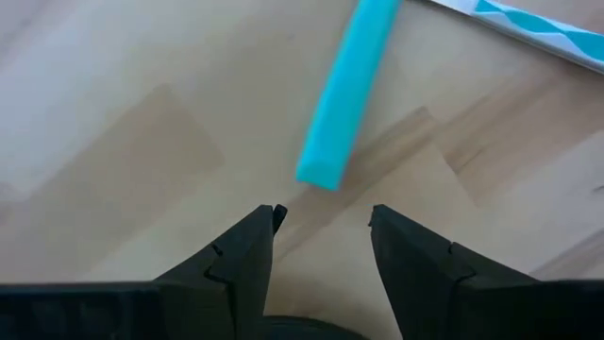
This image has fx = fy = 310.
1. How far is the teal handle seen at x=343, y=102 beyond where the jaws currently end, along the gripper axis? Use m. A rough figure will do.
0.03 meters
